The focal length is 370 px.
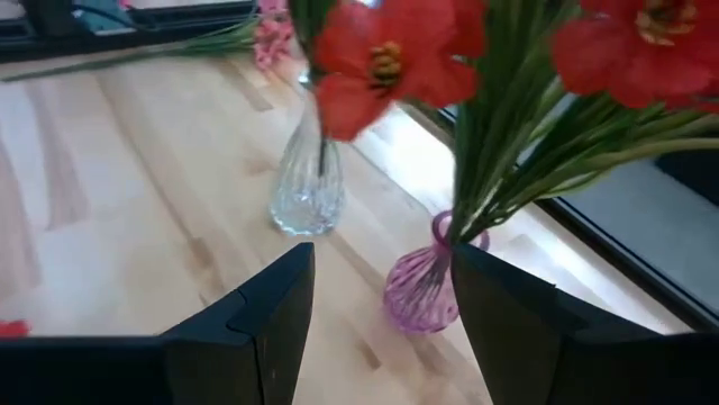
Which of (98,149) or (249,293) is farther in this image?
(98,149)

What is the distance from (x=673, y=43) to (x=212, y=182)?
0.356 m

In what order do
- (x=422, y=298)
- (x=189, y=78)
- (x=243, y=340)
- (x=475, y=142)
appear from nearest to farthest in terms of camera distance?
(x=243, y=340)
(x=475, y=142)
(x=422, y=298)
(x=189, y=78)

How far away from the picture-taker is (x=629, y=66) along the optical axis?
0.073 m

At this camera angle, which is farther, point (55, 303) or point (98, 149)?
point (98, 149)

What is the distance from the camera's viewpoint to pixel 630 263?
37.3 cm

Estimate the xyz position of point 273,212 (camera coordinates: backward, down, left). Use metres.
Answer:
(-0.337, 0.012, 0.078)

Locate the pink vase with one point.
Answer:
(421,286)

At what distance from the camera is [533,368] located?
67mm

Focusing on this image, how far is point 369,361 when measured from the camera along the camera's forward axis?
0.270m

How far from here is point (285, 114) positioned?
0.459 meters

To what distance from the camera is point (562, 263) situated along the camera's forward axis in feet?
1.212

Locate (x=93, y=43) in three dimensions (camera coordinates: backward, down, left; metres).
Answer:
(-0.465, -0.201, 0.341)

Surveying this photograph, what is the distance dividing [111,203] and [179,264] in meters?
0.094

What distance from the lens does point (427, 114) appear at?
0.515 m

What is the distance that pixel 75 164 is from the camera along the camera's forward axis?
1.134 ft

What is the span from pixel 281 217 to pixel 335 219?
0.051m

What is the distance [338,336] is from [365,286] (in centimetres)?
5.0
